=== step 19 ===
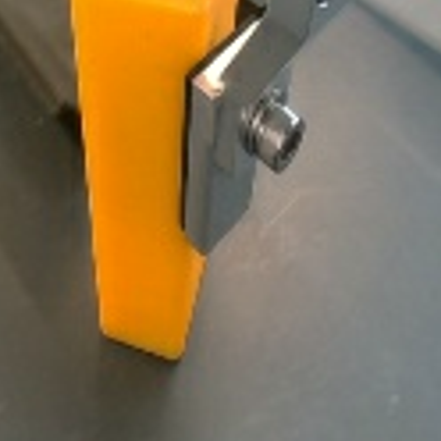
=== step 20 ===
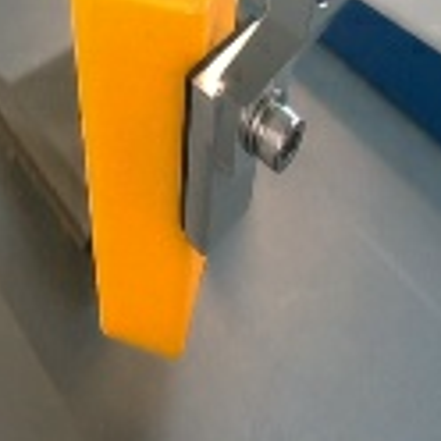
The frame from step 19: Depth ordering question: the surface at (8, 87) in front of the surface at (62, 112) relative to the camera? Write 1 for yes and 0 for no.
0
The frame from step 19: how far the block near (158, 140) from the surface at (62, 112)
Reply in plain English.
Around 6.4 centimeters, point to point.
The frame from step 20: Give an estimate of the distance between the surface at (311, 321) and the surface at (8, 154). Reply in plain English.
I get 16.8 centimeters.
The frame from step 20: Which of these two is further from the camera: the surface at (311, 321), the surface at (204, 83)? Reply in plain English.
The surface at (311, 321) is further away.
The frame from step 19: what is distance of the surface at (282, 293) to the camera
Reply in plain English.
Its depth is about 20.4 centimeters.
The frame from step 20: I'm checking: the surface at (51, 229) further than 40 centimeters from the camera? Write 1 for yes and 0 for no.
0
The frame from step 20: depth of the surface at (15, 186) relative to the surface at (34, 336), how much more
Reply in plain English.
Roughly 4.2 centimeters farther from the camera.
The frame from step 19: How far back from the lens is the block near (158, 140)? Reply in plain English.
I'd estimate 13.6 centimeters.
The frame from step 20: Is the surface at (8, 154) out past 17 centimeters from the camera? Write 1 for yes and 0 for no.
1
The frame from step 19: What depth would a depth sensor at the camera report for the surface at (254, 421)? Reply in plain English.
Approximately 17.8 centimeters.
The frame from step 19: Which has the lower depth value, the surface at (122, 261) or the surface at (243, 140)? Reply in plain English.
The surface at (243, 140) is closer to the camera.
